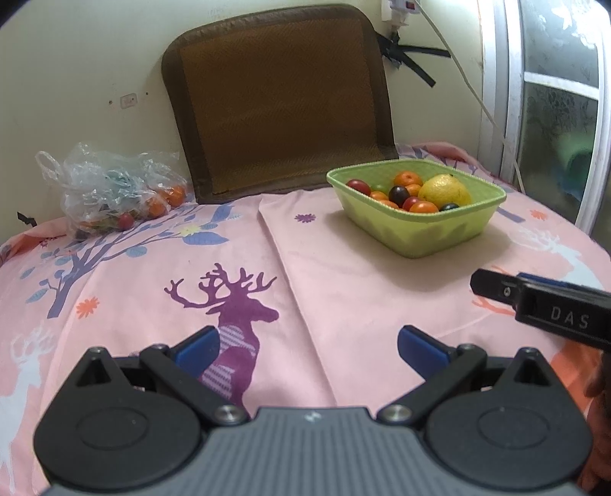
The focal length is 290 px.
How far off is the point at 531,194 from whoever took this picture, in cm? 51.1 cm
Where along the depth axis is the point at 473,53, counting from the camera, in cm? 43.8 cm
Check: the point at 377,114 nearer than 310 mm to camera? no
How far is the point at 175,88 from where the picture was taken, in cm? 37.8 cm
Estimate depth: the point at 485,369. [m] 0.076 m
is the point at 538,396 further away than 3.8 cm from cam yes
